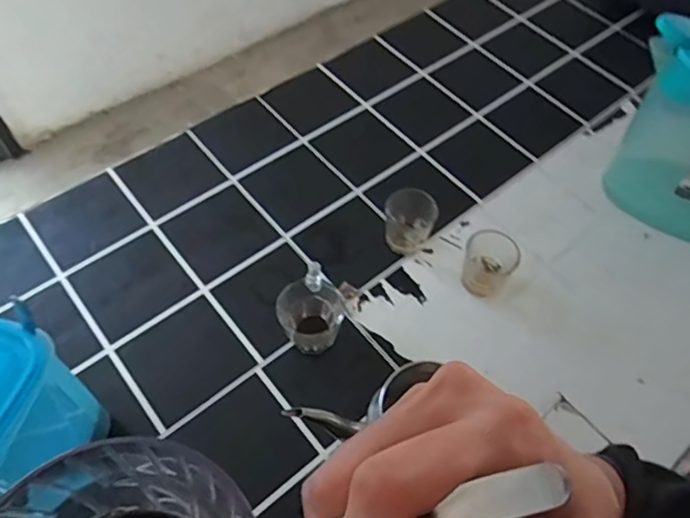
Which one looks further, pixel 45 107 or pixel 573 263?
pixel 45 107

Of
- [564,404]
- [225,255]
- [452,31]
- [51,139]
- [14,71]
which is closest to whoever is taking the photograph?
[564,404]

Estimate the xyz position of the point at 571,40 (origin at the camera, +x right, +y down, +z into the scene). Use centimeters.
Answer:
(39.1, -37.6, 94.6)

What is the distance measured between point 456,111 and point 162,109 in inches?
71.82

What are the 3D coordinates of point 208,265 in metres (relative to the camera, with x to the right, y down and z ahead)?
(-0.138, 0.006, 0.568)

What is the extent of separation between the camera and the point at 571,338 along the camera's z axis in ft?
1.751

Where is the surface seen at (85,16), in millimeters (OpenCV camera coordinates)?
(-870, -813, 1900)

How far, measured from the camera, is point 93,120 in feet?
7.033

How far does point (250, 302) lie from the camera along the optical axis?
0.547 meters

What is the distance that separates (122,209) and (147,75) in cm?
177.0

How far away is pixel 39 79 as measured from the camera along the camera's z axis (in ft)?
6.366

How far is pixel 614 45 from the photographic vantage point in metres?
0.880

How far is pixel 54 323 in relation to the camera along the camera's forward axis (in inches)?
21.07

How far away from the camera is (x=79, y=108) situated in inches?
82.12

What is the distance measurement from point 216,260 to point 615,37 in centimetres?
71.3

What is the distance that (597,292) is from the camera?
0.572 meters

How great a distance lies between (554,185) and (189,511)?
21.10 inches

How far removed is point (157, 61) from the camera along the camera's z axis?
2145mm

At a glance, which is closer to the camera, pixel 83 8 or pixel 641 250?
pixel 641 250

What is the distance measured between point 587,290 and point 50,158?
6.788 ft

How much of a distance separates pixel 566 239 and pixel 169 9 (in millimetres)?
1952

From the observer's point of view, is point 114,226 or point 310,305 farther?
point 114,226

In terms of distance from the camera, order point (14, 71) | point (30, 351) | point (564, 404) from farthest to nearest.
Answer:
point (14, 71) → point (564, 404) → point (30, 351)
